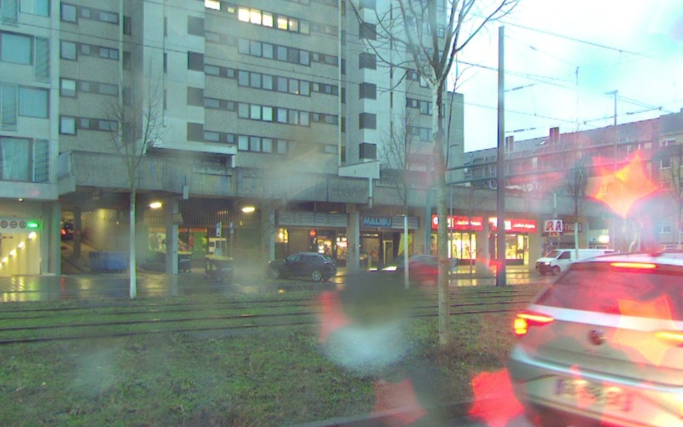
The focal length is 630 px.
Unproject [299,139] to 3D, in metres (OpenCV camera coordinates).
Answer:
(-4.10, -6.62, 59.58)

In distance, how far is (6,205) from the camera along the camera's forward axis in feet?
114

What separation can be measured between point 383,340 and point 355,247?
128 feet

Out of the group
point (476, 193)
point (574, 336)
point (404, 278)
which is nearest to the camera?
point (574, 336)

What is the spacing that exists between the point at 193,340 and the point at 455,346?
3297 mm

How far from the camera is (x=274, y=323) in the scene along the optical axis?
9765 mm

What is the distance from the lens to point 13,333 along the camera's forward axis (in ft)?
28.0

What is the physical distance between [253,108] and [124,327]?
48484 millimetres

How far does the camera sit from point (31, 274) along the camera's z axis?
35.5 metres

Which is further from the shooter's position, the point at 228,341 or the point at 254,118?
the point at 254,118

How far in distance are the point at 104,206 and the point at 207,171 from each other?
16133 mm

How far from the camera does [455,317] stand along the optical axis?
11.6 m

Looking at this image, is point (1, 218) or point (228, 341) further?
point (1, 218)

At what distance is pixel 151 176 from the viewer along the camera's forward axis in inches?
1378

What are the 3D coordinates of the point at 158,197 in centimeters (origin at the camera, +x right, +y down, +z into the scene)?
(-1214, -101, 4070)

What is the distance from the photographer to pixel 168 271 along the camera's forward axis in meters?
38.8

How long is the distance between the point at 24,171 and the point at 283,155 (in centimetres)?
2628

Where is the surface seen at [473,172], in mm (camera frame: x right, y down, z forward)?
(8222, -2515, 41788)

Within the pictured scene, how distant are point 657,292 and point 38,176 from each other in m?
35.4

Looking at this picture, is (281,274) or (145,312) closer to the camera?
(145,312)

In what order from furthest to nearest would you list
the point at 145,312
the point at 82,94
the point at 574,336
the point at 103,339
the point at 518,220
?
the point at 518,220, the point at 82,94, the point at 145,312, the point at 103,339, the point at 574,336

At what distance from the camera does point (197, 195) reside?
46258mm

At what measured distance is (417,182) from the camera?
165 ft
